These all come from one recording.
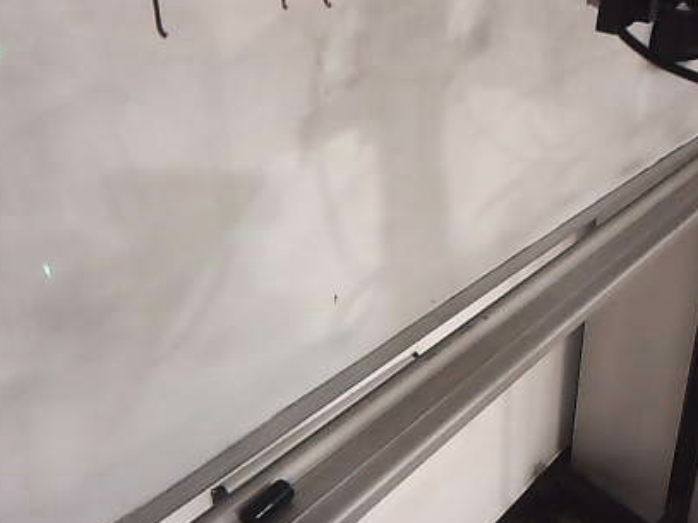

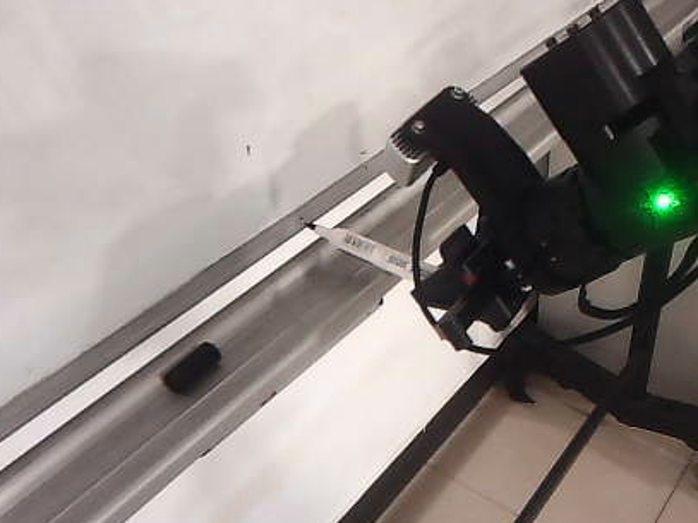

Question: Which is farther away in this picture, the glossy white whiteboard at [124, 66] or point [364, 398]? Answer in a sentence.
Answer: Of the glossy white whiteboard at [124, 66] and point [364, 398], the one with the larger depth is point [364, 398].

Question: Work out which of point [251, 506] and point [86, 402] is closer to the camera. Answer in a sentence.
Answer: In the depth comparison of point [251, 506] and point [86, 402], the closer one is point [86, 402].

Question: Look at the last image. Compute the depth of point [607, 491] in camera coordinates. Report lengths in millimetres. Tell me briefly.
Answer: Measured from the camera, point [607, 491] is 1468 mm away.

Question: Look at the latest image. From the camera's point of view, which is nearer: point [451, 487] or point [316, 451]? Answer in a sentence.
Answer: Out of point [451, 487] and point [316, 451], closest to the camera is point [316, 451].

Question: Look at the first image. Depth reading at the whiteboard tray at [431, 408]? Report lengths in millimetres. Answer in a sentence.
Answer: The camera is separated from the whiteboard tray at [431, 408] by 547 mm.

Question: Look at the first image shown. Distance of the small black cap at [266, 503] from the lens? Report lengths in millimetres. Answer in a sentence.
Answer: Along the camera's viewing axis, the small black cap at [266, 503] is 472 mm out.

